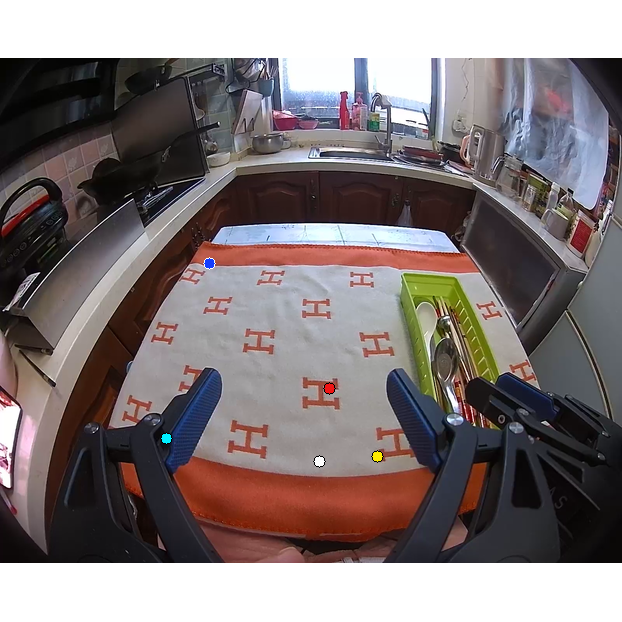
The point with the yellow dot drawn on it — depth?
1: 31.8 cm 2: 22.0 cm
2
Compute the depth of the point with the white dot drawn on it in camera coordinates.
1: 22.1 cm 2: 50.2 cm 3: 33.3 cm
1
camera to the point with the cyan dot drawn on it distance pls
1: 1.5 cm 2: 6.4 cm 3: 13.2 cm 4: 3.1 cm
2
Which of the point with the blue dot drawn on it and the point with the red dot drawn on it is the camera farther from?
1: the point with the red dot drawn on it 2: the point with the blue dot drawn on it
2
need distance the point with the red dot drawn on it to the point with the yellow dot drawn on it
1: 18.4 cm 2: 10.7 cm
2
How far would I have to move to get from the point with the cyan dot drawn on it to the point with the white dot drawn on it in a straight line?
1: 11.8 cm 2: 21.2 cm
2
